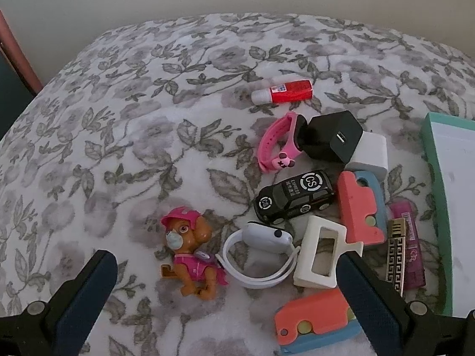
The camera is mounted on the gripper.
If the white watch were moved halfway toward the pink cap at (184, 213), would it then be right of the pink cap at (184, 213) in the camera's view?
yes
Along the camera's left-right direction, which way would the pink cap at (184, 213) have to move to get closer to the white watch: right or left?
right
